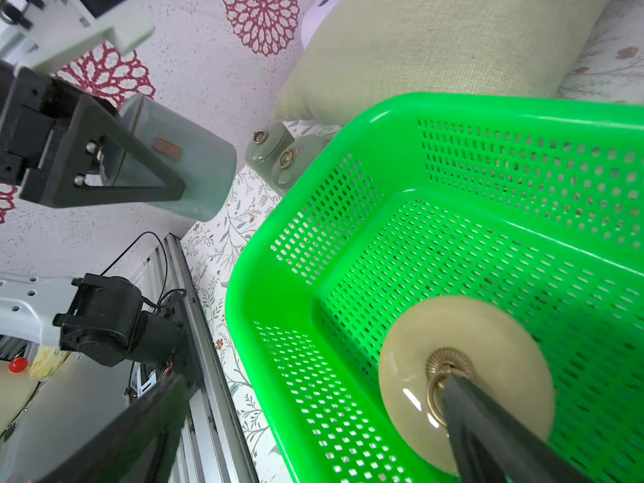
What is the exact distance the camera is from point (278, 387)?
0.636ft

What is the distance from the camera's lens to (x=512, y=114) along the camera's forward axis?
19.6cm

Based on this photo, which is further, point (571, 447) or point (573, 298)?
point (573, 298)

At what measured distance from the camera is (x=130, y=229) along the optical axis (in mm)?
624

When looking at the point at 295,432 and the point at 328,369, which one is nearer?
the point at 295,432

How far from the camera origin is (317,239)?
30.9 cm

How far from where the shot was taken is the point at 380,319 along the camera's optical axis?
0.276 m

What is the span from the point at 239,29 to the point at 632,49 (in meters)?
0.618

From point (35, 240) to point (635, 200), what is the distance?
33.49 inches

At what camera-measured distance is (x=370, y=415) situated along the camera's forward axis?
0.740 feet

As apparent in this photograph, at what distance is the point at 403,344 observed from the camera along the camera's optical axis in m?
0.153

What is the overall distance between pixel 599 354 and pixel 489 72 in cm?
20.9

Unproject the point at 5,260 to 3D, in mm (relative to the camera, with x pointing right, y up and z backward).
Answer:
(-628, -35, -530)

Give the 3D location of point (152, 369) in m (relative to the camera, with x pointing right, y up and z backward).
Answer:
(-0.270, -0.188, -0.435)

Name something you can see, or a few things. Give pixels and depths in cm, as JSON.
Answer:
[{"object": "grey-green canister", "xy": [203, 178], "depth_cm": 21.4}]

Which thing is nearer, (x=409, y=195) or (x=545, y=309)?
(x=545, y=309)

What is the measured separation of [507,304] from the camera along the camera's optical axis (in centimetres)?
22.8

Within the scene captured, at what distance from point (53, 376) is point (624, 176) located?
38.84 inches
